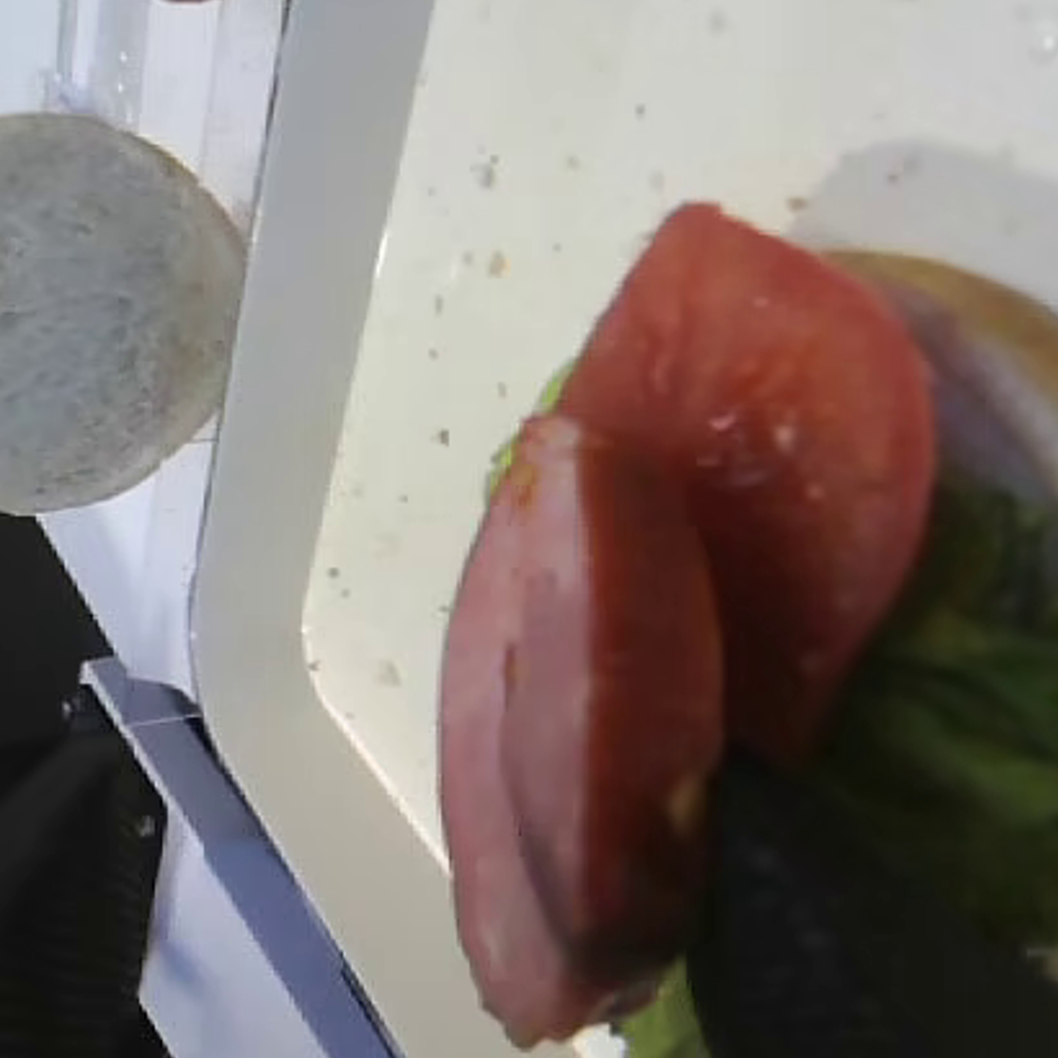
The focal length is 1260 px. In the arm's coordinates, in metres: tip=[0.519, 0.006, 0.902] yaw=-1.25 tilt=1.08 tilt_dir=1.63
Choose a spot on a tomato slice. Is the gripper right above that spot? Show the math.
Tomato slice: pixel (796, 424)
Where the gripper would land: (487, 818)
Gap right in the image ~ 0.007 m
Gap up in the image ~ 0.039 m
Image right, in the arm's axes = (cos(yaw), sin(yaw)) = (cos(-1.25), sin(-1.25)) = (0.315, -0.949)
Image up, in the arm's axes = (-sin(yaw), cos(yaw)) = (0.949, 0.315)
Move = gap right * image right + gap up * image up = 0.007 * (0.315, -0.949) + 0.039 * (0.949, 0.315) = (0.039, 0.006) m
New position = tip + move = (0.519, 0.006) + (0.039, 0.006) = (0.558, 0.012) m
Distance to move = sqrt(0.039**2 + 0.006**2) = 0.039 m
Lined up (within 0.02 m)? 0.039 >= 0.02, so no
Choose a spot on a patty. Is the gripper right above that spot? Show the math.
Patty: pixel (576, 710)
Where the gripper would land: (487, 818)
Gap right in the image ~ 0.014 m
Gap up in the image ~ 0.016 m
Image right, in the arm's axes = (cos(yaw), sin(yaw)) = (cos(-1.25), sin(-1.25)) = (0.315, -0.949)
Image up, in the arm's axes = (-sin(yaw), cos(yaw)) = (0.949, 0.315)
Move = gap right * image right + gap up * image up = 0.014 * (0.315, -0.949) + 0.016 * (0.949, 0.315) = (0.020, -0.008) m
New position = tip + move = (0.519, 0.006) + (0.020, -0.008) = (0.539, -0.002) m
Distance to move = sqrt(0.020**2 + (-0.008)**2) = 0.022 m
Lined up (within 0.02 m)? 0.022 >= 0.02, so no
